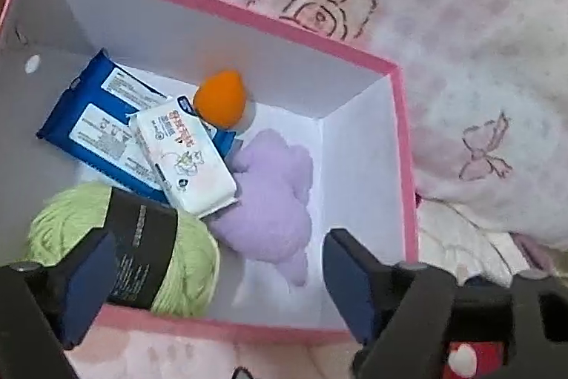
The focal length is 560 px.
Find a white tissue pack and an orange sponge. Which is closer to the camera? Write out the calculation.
White tissue pack: pixel (184, 162), depth ≈ 36.7 cm
Orange sponge: pixel (219, 97), depth ≈ 41.2 cm
Depths: 36.7 < 41.2
Closer: white tissue pack
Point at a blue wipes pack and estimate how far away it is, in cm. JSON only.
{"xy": [89, 113], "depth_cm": 38.4}
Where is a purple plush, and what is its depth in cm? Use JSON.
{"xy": [273, 203], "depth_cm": 39.5}
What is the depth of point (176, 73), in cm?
43.5
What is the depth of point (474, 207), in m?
0.50
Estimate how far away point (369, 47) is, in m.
0.42
